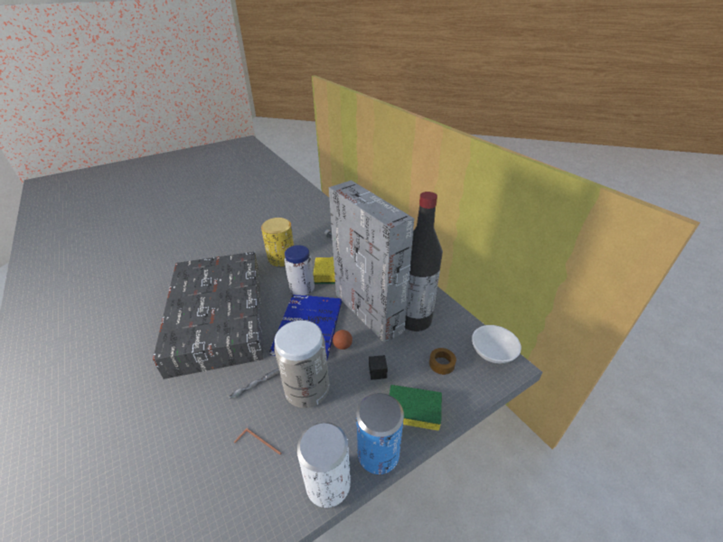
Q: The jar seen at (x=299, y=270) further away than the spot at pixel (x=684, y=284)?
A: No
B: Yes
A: A
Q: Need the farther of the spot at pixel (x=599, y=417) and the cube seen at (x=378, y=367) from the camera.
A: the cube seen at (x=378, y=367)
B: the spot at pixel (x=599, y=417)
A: B
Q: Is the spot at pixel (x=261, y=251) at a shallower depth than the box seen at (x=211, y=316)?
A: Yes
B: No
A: B
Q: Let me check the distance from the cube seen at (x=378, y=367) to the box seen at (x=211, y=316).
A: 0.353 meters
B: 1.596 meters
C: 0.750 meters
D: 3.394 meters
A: A
